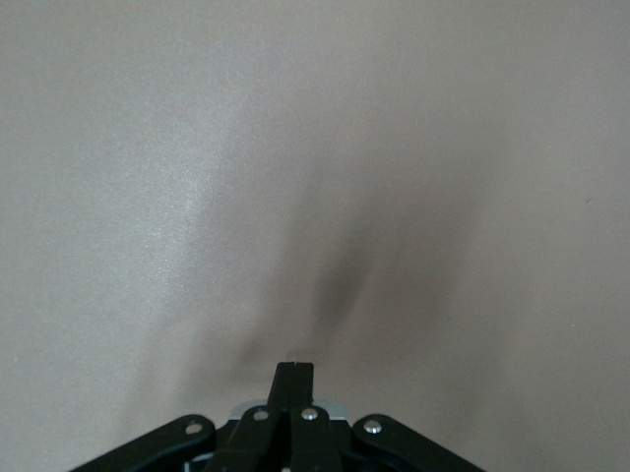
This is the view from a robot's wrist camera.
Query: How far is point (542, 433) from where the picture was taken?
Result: I'd say 181 mm.
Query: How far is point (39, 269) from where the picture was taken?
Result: I'd say 151 mm.
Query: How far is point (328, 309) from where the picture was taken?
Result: I'd say 166 mm.
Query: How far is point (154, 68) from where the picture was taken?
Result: I'd say 152 mm.
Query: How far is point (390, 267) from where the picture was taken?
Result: I'd say 168 mm.
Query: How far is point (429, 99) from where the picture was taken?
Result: I'd say 166 mm.
